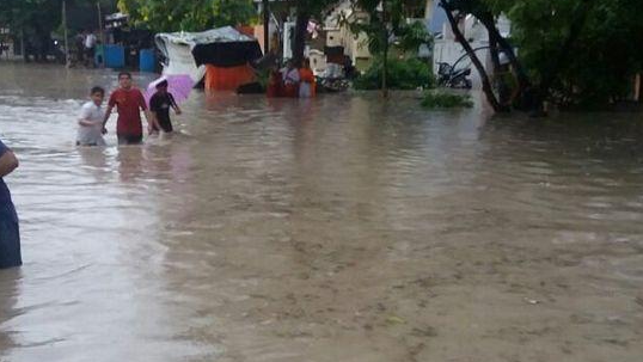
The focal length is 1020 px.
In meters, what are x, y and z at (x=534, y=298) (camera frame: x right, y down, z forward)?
(1.39, 0.77, 6.76)

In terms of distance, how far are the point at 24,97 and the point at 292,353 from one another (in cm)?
2213

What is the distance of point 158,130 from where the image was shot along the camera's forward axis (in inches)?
659

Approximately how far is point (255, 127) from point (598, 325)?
1364cm

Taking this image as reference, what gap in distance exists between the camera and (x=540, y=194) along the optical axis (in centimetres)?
1122

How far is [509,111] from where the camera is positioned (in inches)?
882

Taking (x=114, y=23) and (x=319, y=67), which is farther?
(x=114, y=23)

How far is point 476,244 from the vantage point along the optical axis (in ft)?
27.9

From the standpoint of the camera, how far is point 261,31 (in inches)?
1889

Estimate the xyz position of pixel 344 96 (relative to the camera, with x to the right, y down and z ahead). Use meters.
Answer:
(0.64, -2.36, 28.57)

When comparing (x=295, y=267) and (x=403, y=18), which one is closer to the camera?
(x=295, y=267)

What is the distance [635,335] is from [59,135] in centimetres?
1252

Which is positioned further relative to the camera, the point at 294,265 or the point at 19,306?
the point at 294,265

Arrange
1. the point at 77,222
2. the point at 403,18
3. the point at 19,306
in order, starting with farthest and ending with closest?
1. the point at 403,18
2. the point at 77,222
3. the point at 19,306

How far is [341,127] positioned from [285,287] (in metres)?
12.4

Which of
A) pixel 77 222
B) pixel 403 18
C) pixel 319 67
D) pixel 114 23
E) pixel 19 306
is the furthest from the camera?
pixel 114 23

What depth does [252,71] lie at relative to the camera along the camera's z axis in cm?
3179

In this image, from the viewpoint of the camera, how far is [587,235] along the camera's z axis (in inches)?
350

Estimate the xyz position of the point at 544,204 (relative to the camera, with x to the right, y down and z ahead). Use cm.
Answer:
(225, 25, 1051)

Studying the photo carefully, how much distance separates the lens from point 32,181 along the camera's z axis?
11.8 meters

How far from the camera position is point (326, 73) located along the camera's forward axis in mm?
34792

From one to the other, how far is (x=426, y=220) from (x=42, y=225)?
3571mm

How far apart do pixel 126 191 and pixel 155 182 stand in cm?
78
